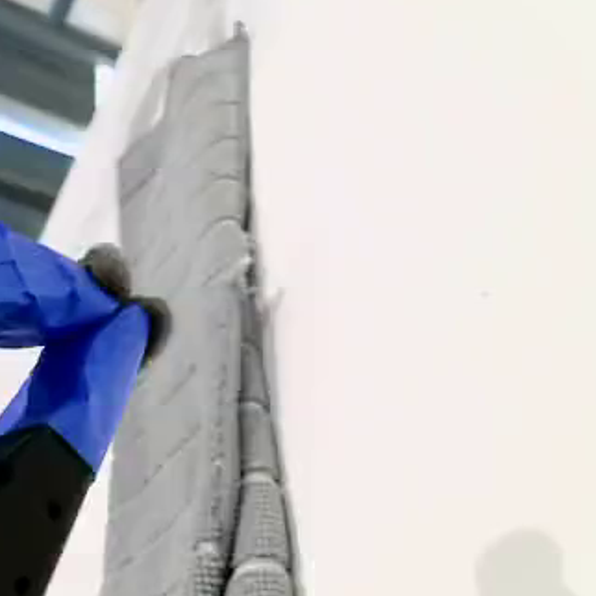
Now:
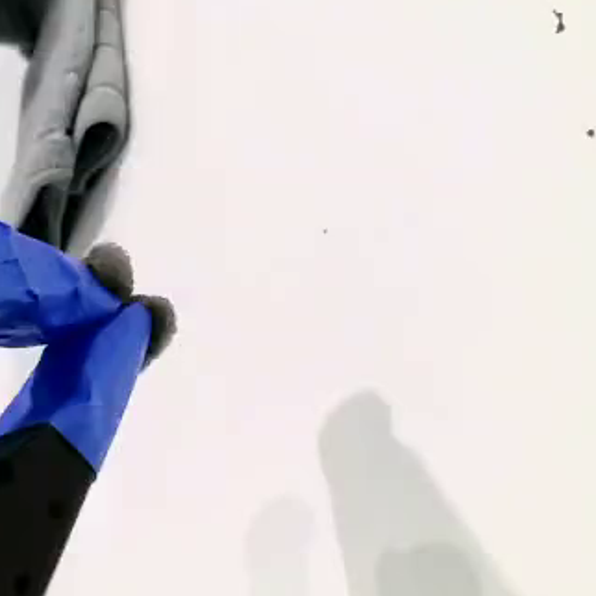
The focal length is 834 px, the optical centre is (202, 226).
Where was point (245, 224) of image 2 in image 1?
[393, 280]
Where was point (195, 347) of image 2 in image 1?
[334, 392]
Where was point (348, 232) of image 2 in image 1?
[512, 299]
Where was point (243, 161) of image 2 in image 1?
[393, 218]
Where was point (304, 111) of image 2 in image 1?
[463, 177]
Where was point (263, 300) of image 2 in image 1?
[413, 356]
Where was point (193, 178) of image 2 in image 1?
[335, 229]
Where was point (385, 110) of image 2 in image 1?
[557, 185]
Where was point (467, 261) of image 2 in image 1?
out of view
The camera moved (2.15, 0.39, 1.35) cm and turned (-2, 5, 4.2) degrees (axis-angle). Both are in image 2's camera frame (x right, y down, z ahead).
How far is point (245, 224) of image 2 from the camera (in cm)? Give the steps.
Match in image 1: (393, 280)
Lens distortion: small
Corrected for the turn = (393, 280) rotated by (2, -5, -4.2) degrees = (320, 239)
Shift in x = 320 - 245 = 75 px
Pixels from centre = 320 - 202 = 118 px
Depth = (focal length * move right - pixels from centre * move ahead) / shift = (834 * 2.15 - 118 * 1.35) / 75 = (1793.1 - 159.3) / 75 = 1633.8 / 75 = 21.8 cm
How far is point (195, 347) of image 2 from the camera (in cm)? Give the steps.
Match in image 1: (334, 392)
Lens distortion: small
Corrected for the turn = (334, 392) rotated by (2, -5, -4.2) degrees = (270, 353)
Shift in x = 270 - 195 = 75 px
Pixels from centre = 270 - 202 = 68 px
Depth = (focal length * move right - pixels from centre * move ahead) / shift = (834 * 2.15 - 68 * 1.35) / 75 = (1793.1 - 91.8) / 75 = 1701.3 / 75 = 22.7 cm
